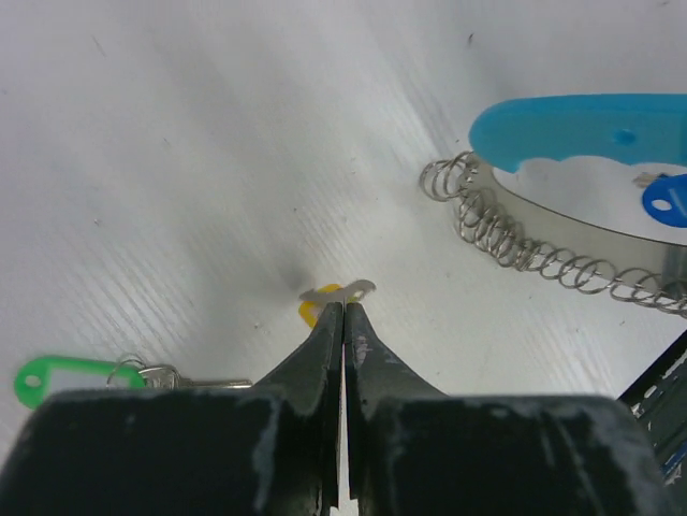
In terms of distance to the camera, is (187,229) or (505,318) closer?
(187,229)

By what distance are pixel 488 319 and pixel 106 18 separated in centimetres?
23.4

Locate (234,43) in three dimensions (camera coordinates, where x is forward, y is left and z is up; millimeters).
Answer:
(184, 51, 94)

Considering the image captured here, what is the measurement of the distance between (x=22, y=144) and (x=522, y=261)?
0.25 metres

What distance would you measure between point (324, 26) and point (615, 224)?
0.709 ft

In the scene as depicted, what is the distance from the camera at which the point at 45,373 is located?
0.17 m

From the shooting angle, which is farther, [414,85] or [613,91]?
[613,91]

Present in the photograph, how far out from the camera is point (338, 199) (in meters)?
0.20

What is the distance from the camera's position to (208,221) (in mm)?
186

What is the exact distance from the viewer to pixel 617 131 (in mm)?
127

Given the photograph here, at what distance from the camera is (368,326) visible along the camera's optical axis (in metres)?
0.12

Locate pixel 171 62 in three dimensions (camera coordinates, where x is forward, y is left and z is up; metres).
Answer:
(0.176, 0.076, 0.082)

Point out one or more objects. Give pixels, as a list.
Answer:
- yellow plastic tag (309,312)

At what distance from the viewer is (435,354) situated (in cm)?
23.0

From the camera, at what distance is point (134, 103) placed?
17.3 centimetres

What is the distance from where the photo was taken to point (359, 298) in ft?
0.70

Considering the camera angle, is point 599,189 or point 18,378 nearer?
point 18,378

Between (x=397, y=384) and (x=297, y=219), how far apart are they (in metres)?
0.13
